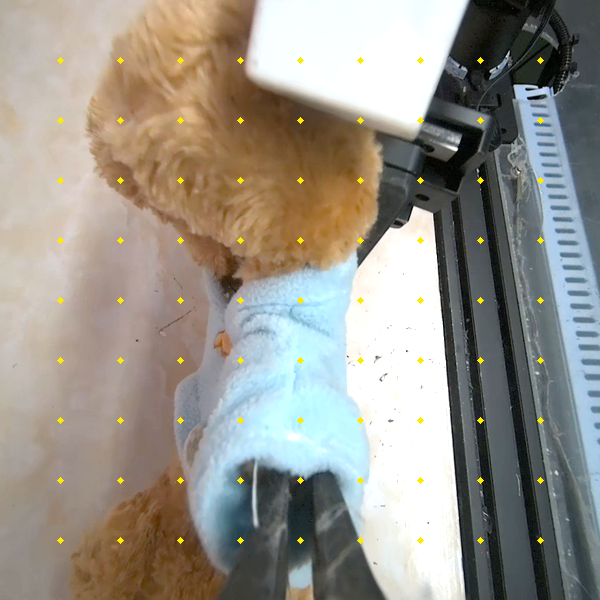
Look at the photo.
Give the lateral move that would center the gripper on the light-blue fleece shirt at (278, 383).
0.004 meters left.
